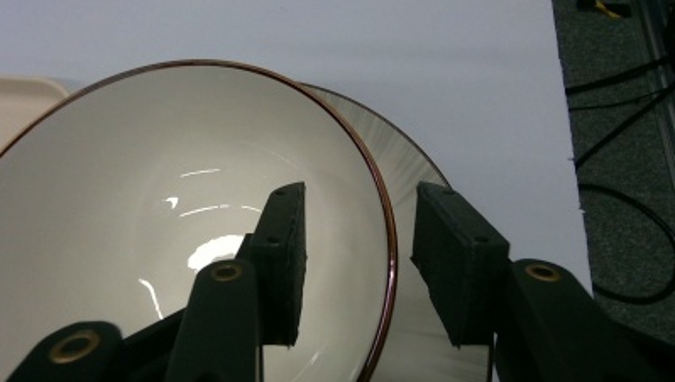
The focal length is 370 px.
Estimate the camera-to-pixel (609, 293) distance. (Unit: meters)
0.828
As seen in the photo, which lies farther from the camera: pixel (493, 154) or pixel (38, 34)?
pixel (38, 34)
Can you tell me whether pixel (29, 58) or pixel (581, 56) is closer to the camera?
pixel (29, 58)
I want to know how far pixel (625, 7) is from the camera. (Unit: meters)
1.104
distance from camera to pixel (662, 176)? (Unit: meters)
0.912
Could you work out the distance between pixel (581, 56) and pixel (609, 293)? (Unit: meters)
0.656
